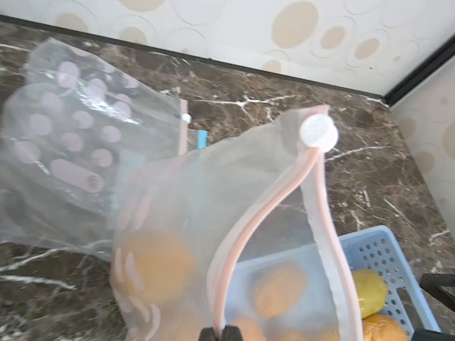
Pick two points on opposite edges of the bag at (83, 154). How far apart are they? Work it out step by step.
Real size ≈ 25.7 cm
Edges: (37, 246), (125, 74)
Apparent size = √((125 - 37)² + (246 - 74)²) = 193 px
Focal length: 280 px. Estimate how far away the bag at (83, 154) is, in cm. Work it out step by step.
Depth = focal length × real size / apparent size = 280 × 25.7 / 193 = 37.3 cm
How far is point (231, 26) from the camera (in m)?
0.60
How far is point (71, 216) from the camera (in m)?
0.34
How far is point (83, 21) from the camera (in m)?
0.53
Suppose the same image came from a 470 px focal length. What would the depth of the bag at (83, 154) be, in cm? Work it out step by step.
Depth = focal length × real size / apparent size = 470 × 25.7 / 193 = 62.6 cm
